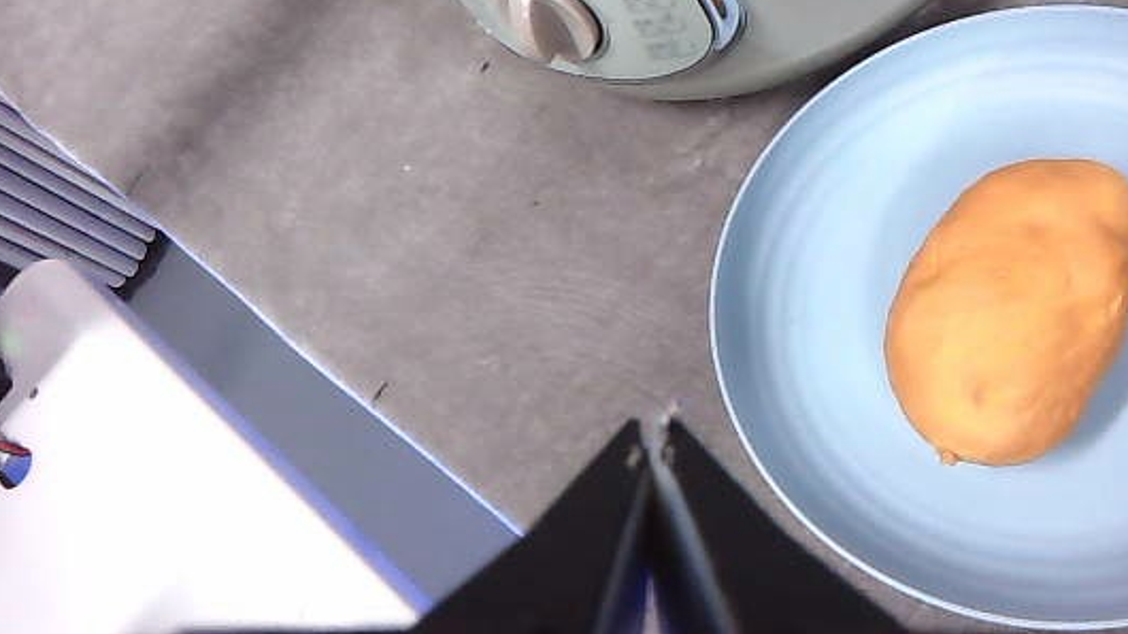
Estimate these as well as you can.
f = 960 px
Query: I need to know which is nearer the camera, the potato or the plate.
A) the plate
B) the potato
Result: B
Query: What's the length of the vector from the plate at (852, 198) to the potato at (1016, 307)?
A) 6.0 centimeters
B) 10.1 centimeters
C) 17.0 centimeters
D) 28.5 centimeters
Result: B
Query: The potato — how long is it?
A) 9.4 centimeters
B) 16.6 centimeters
C) 5.3 centimeters
D) 29.2 centimeters
Result: A
